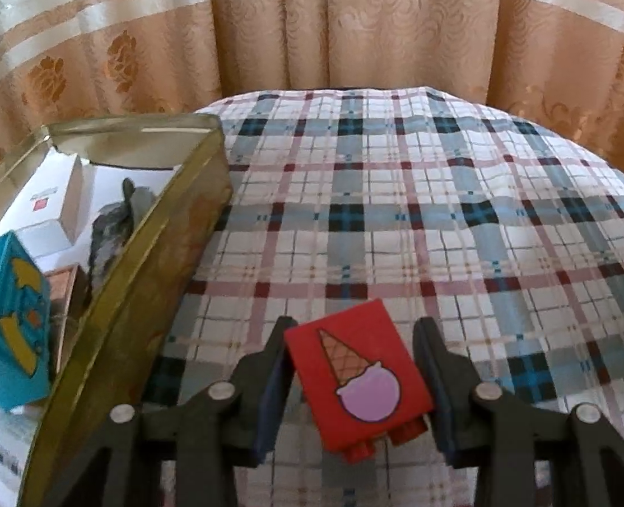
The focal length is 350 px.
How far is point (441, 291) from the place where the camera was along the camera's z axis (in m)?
0.159

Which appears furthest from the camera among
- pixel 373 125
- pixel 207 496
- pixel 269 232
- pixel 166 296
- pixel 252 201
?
pixel 373 125

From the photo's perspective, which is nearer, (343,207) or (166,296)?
(166,296)

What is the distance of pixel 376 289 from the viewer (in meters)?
0.164

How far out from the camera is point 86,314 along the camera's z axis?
3.85 inches

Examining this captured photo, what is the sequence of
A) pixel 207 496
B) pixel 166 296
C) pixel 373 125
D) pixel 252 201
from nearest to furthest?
pixel 207 496 < pixel 166 296 < pixel 252 201 < pixel 373 125

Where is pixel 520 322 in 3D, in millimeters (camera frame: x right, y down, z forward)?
(99, 34, 140)

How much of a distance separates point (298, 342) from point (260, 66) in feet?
1.199

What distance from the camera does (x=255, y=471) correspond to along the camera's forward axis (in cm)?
11.1

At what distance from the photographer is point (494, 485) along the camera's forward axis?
4.6 centimetres

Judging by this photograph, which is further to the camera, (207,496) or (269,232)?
(269,232)

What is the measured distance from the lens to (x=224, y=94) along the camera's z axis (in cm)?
39.3

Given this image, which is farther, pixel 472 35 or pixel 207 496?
pixel 472 35

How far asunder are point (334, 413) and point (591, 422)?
6.5cm

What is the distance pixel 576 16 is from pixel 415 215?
434 mm

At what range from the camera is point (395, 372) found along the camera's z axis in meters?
0.086

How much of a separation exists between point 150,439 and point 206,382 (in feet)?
0.234

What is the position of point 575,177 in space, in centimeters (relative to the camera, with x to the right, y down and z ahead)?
(20.1, -5.7, 20.1)

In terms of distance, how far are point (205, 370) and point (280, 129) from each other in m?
0.202

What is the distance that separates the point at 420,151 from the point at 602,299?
6.53 inches

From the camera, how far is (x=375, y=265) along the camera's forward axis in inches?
6.82

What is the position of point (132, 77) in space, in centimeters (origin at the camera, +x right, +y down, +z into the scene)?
(-24.5, -22.6, 36.4)

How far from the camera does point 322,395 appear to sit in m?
0.085
